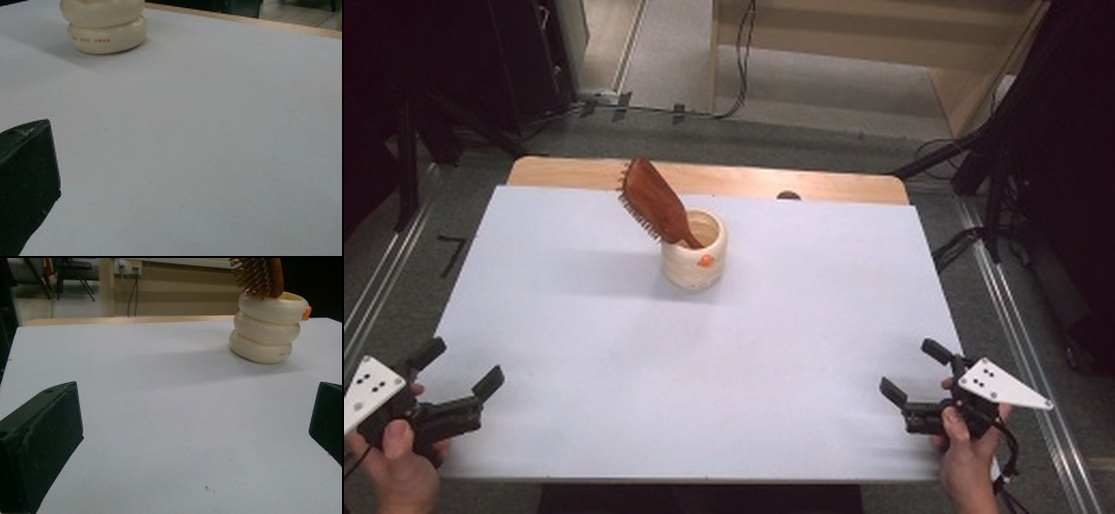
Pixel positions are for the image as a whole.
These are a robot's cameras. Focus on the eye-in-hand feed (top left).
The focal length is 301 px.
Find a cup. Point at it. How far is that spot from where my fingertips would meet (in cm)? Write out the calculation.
Where the fingertips would meet: pixel (208, 152), depth ≈ 11.2 cm
Cup: pixel (101, 13), depth ≈ 33.9 cm
Forward = object depth - fingertip depth = 33.9 - 11.2 = 22.7 cm
Right of the fingertips ≈ -10.3 cm
Down from the fingertips ≈ -14.5 cm
Straight-line distance = √(forward² + right² + down²) = √(22.7² + (-10.3)² + (-14.5)²) = 28.8 cm
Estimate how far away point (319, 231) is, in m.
0.156
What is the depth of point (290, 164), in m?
0.199
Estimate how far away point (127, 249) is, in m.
0.153
